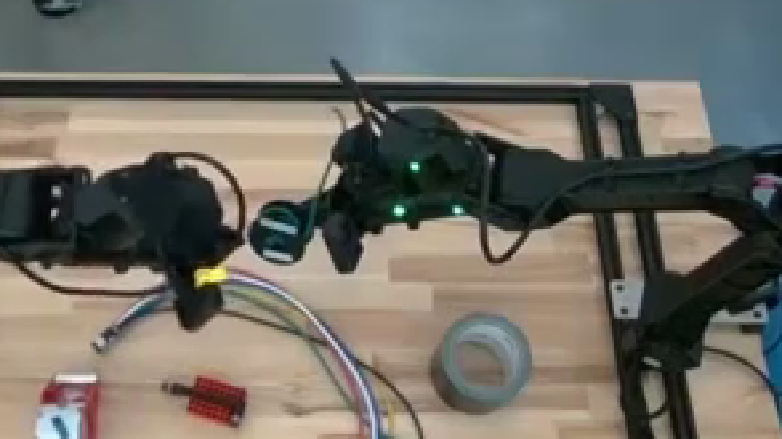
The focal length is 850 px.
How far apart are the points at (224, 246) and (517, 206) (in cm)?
28.9
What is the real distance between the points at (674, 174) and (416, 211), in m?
0.24
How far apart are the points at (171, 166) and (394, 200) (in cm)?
23.5
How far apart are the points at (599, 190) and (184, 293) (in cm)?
38.9
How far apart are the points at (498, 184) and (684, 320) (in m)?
0.28
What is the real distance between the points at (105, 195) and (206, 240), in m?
0.17
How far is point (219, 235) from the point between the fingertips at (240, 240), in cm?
2.9
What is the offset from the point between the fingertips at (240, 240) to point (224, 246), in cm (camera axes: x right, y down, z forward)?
-1.5, 0.5, -3.7
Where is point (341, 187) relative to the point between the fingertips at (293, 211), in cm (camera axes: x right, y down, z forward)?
5.1, -2.5, -3.3
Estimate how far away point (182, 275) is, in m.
0.82
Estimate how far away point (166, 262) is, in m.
0.82
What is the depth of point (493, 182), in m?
0.81
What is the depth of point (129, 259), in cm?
78.6
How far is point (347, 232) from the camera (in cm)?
83.5
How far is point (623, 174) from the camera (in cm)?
74.6
